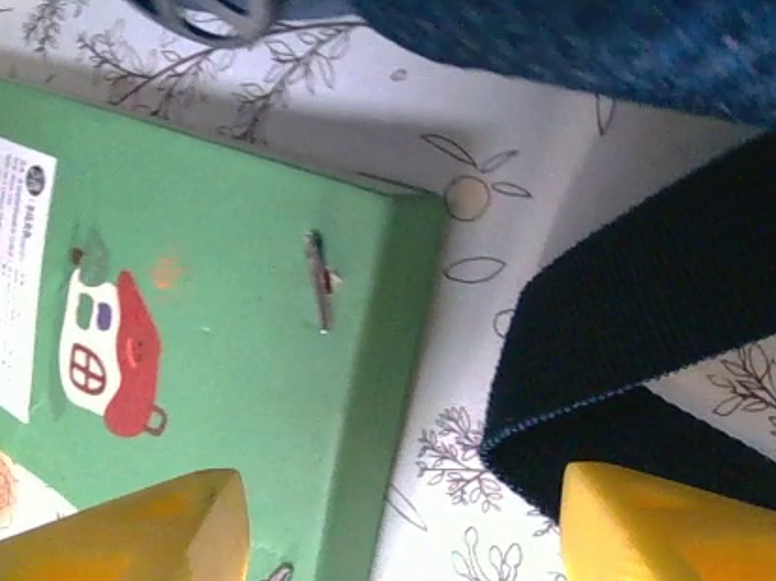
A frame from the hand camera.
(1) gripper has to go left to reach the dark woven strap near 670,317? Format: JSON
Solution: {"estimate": false}
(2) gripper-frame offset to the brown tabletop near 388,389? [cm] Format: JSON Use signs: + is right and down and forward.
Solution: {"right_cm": null, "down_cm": null, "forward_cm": null}
